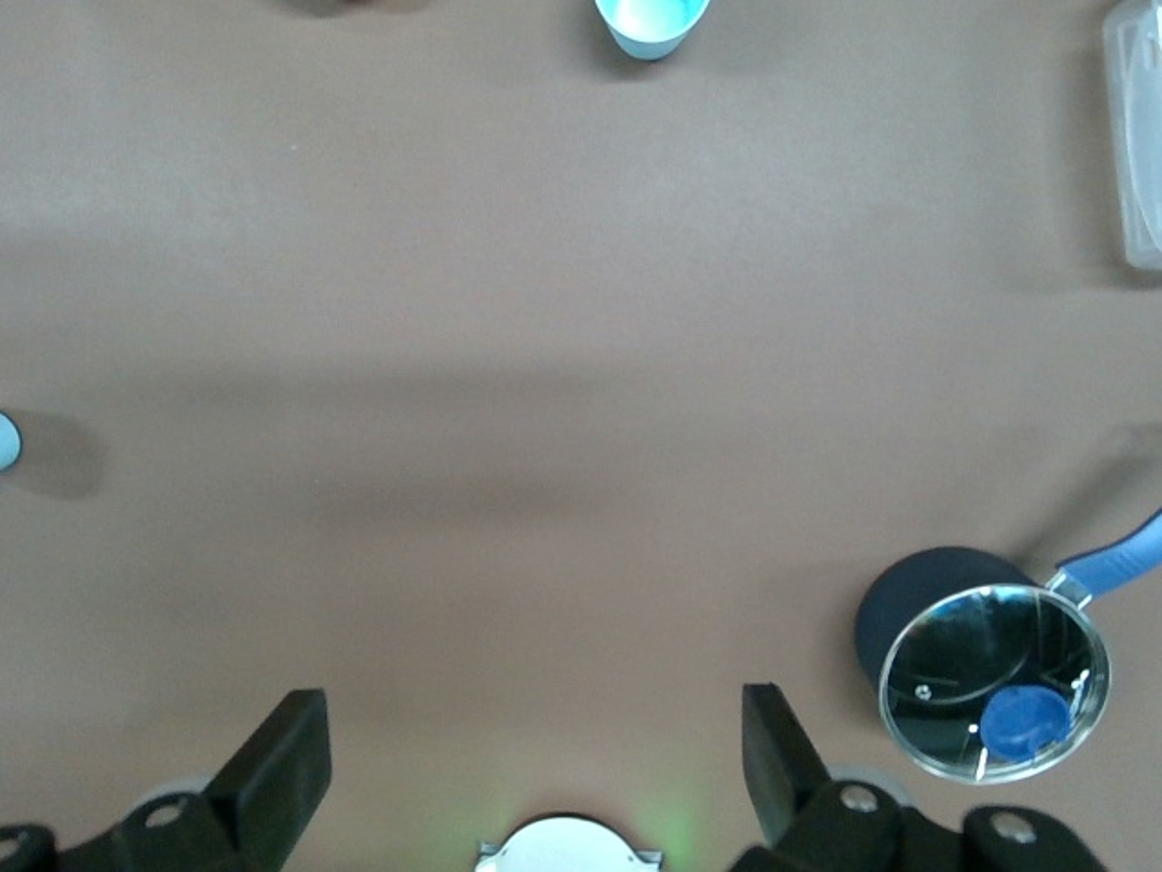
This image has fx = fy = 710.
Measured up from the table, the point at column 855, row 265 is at 0.000 meters.
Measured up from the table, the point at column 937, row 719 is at 0.059 meters.
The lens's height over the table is 0.573 meters.
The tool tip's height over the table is 0.430 meters.
